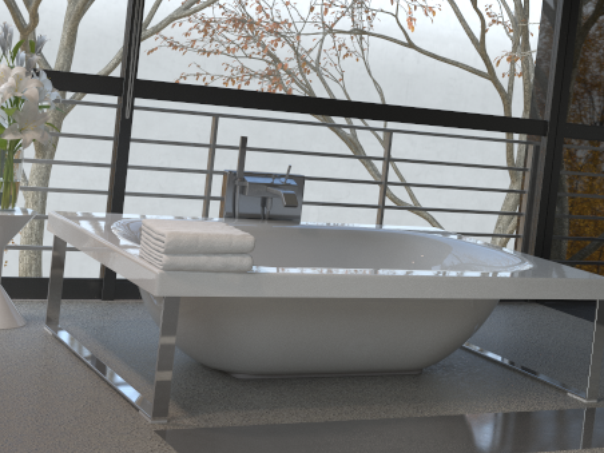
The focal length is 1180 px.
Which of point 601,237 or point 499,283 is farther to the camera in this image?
point 601,237

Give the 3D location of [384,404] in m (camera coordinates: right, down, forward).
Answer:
(0.31, 0.66, 4.48)

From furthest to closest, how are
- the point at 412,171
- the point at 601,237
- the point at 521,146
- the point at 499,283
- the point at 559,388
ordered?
1. the point at 521,146
2. the point at 412,171
3. the point at 601,237
4. the point at 559,388
5. the point at 499,283

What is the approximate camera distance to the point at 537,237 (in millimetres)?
6971

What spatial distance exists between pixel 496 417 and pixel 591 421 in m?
0.38

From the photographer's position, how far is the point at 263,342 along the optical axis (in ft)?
14.6

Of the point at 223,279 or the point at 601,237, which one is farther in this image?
the point at 601,237

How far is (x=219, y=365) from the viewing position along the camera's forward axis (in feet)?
15.0

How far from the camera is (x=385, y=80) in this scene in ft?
26.5

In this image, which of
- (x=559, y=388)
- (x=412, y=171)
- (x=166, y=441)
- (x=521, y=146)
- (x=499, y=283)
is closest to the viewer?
(x=166, y=441)

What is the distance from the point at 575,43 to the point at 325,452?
12.3 feet

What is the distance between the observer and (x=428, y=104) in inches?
325

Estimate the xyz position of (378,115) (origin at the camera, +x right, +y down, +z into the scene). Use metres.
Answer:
(0.42, -0.60, 6.37)

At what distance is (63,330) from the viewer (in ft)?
16.5

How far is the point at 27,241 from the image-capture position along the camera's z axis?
18.3 meters

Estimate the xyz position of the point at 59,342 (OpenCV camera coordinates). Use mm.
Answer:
(-981, 467, 4901)

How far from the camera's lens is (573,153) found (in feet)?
22.2

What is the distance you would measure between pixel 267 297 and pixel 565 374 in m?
1.65

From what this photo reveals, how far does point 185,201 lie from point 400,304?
2.94m

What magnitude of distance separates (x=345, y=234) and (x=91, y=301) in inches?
50.3

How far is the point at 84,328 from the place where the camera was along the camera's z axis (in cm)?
520

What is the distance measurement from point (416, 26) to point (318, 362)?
162 inches
